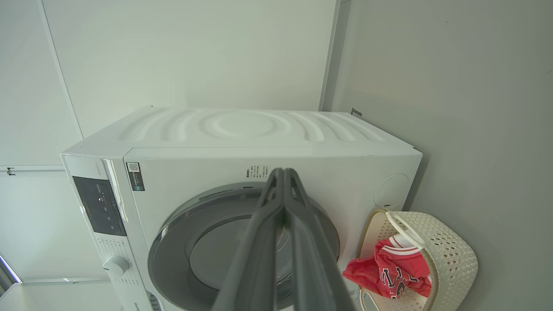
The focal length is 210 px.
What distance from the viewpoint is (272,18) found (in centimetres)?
63.1

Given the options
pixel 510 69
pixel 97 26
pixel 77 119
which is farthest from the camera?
pixel 77 119

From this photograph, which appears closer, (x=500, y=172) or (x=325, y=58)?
(x=500, y=172)

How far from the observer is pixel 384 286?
0.43 m

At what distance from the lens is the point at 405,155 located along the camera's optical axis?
0.37 metres

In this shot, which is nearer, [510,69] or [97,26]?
[510,69]

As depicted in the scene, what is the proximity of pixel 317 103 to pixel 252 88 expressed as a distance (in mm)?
248

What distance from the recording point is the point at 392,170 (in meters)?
0.38

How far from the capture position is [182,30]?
628 millimetres

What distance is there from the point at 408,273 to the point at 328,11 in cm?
73.0

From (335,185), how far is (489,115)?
0.25 meters

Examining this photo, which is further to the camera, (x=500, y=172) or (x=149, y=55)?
(x=149, y=55)

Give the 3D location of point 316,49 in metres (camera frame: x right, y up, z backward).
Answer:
(0.138, 0.345, -0.696)

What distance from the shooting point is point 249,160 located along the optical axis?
31.1 centimetres

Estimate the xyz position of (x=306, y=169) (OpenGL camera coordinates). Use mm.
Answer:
(50, -25, -337)

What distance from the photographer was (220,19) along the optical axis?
613 millimetres

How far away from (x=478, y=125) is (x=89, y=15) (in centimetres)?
94.9

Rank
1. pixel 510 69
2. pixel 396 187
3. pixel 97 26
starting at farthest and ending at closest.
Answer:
pixel 97 26 → pixel 396 187 → pixel 510 69

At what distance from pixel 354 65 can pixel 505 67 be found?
397mm

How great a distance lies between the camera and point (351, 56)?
25.55 inches

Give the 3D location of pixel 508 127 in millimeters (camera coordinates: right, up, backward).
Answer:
(326, 38, -280)

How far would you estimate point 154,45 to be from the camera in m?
0.64

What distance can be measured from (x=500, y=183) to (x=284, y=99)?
597 millimetres
